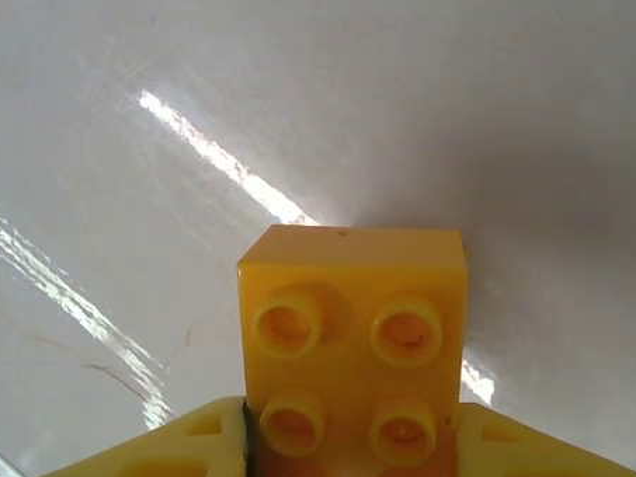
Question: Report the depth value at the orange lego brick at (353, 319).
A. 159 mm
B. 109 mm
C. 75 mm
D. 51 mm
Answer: C.

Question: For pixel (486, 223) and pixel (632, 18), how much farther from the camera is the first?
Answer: 21 mm

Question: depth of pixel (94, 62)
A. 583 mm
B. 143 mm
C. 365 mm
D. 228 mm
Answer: B.

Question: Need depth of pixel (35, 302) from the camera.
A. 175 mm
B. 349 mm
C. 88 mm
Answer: A.

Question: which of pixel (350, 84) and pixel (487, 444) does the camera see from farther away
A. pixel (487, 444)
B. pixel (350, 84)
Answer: B.

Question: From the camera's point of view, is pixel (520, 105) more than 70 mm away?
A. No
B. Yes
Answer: B.

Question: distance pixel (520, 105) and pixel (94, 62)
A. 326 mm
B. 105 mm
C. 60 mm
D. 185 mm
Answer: B.

